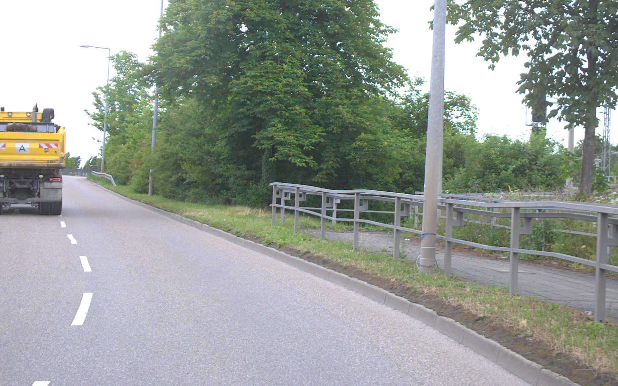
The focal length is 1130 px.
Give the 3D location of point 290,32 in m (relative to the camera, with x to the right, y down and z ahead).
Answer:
(-0.57, -4.87, 34.59)

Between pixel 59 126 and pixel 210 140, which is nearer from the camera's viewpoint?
pixel 59 126

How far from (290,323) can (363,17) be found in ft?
78.9

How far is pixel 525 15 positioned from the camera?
70.9 feet

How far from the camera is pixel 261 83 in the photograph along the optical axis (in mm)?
33349

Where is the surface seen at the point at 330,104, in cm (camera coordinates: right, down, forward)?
(65, -271, 3469)

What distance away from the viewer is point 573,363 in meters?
8.06

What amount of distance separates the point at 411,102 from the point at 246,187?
8293mm

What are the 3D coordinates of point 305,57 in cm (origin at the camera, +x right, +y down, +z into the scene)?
(-12, -406, 3431)

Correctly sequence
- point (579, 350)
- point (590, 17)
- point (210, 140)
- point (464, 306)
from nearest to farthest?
point (579, 350) → point (464, 306) → point (590, 17) → point (210, 140)

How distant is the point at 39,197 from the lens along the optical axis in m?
34.8

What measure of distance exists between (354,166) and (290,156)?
257 inches

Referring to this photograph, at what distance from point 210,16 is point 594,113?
14.8m

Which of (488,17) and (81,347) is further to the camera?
(488,17)

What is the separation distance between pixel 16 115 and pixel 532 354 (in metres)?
32.8

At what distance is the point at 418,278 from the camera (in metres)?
13.9

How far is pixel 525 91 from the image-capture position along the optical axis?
22208 millimetres

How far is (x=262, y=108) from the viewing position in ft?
110

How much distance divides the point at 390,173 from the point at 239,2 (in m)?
8.39

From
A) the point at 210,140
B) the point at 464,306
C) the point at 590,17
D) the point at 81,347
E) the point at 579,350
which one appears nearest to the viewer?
the point at 579,350

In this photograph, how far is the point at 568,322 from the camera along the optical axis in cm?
980

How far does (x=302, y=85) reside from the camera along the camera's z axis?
33593 millimetres
